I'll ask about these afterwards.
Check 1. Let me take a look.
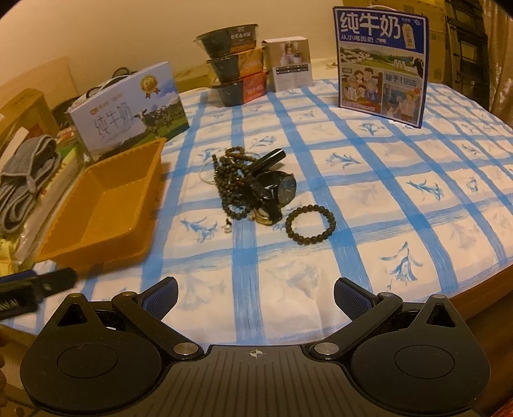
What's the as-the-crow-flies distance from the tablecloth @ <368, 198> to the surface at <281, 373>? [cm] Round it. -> 31 cm.
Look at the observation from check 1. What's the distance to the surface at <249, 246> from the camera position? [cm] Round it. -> 29 cm.
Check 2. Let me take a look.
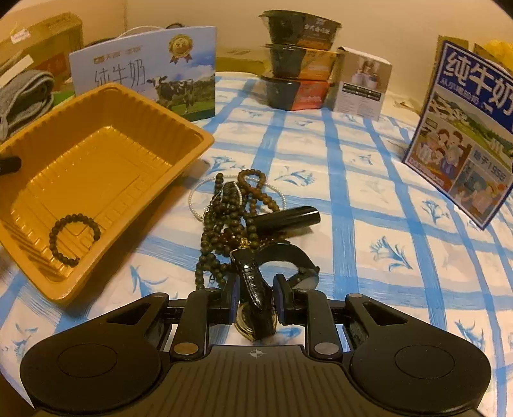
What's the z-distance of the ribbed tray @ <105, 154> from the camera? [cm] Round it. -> 30 cm.
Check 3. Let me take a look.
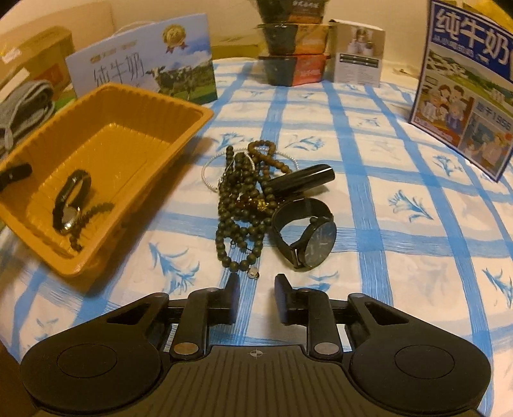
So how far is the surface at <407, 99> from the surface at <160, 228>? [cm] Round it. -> 67 cm.
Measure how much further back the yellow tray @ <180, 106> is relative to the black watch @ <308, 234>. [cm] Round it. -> 12 cm.
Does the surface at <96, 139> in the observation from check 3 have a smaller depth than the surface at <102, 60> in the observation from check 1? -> Yes.
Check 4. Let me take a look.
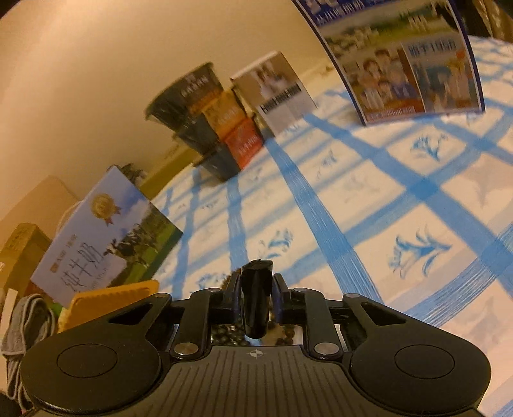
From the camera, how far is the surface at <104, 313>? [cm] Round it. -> 32 cm.
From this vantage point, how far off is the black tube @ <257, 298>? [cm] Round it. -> 12 cm.
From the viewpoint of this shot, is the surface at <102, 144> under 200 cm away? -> Yes.
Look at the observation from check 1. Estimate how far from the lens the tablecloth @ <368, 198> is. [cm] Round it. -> 31 cm.
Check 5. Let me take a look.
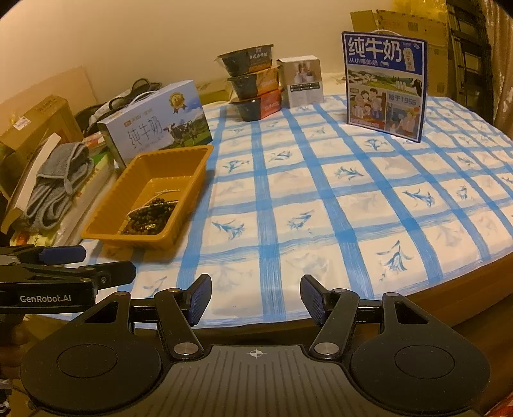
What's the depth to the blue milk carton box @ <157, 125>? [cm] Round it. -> 55 cm.
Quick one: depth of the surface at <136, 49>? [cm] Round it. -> 102 cm.
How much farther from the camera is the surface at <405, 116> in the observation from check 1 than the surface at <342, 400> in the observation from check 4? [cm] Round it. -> 41 cm.
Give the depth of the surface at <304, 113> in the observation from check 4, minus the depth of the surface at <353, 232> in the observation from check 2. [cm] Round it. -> 28 cm.
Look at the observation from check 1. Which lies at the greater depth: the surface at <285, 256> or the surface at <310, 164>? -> The surface at <310, 164>.
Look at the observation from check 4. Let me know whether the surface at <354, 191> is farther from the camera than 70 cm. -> No.
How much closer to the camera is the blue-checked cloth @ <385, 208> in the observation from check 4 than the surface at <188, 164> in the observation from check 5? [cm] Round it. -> 31 cm.
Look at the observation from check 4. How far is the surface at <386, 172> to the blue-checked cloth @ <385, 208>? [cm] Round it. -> 6 cm.
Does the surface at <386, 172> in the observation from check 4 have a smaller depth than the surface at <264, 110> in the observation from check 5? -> Yes.
